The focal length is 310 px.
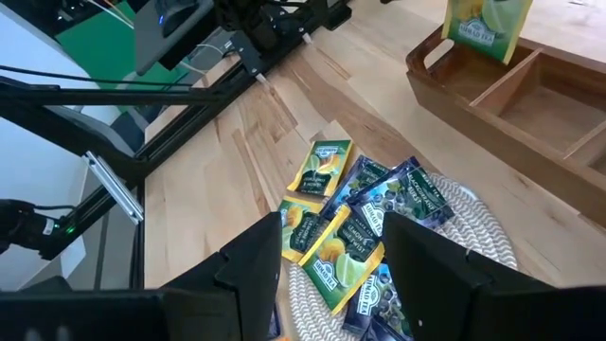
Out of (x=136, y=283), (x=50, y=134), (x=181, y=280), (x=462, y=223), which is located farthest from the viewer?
(x=50, y=134)

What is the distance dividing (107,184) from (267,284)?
22.21 inches

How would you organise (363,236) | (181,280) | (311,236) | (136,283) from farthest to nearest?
(136,283) → (311,236) → (363,236) → (181,280)

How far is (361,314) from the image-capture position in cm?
25.1

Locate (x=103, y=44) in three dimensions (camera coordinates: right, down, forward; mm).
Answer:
(-1625, -1010, 2414)

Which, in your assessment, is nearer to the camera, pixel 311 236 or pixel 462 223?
pixel 462 223

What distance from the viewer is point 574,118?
0.810ft

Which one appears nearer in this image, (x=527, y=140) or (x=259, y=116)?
(x=527, y=140)

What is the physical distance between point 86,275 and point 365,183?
8.206 feet

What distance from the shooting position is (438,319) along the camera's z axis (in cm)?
7.0

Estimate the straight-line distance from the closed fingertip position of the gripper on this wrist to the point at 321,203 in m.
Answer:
0.230

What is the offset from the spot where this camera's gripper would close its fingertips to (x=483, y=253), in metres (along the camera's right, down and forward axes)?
(0.124, 0.044, 0.124)

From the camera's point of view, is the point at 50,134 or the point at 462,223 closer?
the point at 462,223

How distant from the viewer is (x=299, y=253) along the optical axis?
314 millimetres

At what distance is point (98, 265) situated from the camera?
208.4 cm

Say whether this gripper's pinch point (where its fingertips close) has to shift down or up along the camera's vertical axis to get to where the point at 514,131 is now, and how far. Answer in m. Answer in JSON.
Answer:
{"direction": "up", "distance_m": 0.048}

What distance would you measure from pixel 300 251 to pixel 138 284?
0.288 metres

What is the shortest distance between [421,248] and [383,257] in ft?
0.650

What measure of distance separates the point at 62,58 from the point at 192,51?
209.2 cm

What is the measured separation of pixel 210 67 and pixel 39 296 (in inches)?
29.76

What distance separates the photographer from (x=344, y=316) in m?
0.263

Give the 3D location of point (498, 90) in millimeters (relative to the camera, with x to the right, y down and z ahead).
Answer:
(160, -68, 256)

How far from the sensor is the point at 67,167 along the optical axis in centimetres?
229.2

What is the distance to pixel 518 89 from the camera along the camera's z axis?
0.266m

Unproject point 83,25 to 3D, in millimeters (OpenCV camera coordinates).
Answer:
(-1705, -1110, 2307)

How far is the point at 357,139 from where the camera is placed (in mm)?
367

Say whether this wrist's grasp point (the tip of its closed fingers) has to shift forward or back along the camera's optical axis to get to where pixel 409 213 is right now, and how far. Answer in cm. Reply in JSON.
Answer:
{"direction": "forward", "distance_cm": 15.7}
